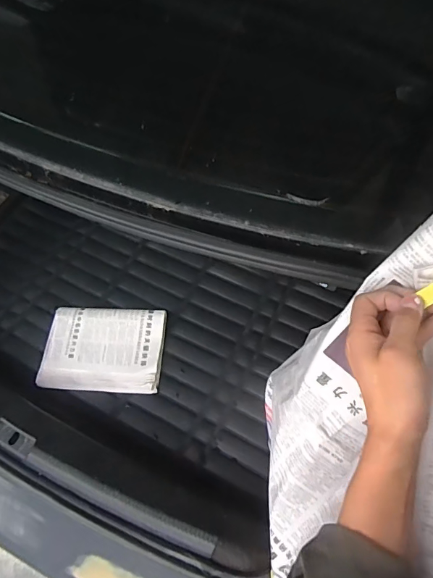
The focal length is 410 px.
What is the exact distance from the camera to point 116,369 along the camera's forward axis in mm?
994

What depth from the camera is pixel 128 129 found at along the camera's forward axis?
1.781 ft

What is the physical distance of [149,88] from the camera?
54.5 cm

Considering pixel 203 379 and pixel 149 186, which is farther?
pixel 203 379

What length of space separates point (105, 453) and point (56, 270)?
55.4 centimetres

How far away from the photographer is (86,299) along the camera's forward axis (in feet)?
3.593

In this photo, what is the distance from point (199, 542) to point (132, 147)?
2.040ft

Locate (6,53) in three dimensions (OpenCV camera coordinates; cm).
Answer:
(-31.7, -35.4, 61.9)

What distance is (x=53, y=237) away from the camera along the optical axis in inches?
46.64

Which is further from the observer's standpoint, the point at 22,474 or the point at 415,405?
the point at 22,474

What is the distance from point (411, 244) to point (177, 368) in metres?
0.743

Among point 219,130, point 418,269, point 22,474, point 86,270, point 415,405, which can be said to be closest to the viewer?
point 415,405

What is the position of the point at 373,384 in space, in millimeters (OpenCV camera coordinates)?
(125, 76, 327)

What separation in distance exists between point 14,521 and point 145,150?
2.305 ft

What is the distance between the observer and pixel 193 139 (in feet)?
1.736

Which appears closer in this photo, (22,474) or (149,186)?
(149,186)

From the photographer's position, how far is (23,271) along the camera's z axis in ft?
3.731

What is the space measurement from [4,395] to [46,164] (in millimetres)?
540

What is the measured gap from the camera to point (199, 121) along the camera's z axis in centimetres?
53.1

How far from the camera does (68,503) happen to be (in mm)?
730

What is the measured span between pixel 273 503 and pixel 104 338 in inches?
25.39

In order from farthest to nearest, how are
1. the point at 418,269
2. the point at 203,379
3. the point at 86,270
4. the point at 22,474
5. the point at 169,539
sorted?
the point at 86,270 > the point at 203,379 > the point at 22,474 > the point at 169,539 > the point at 418,269

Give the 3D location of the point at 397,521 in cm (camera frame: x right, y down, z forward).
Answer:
(13.6, 17.4, 30.8)
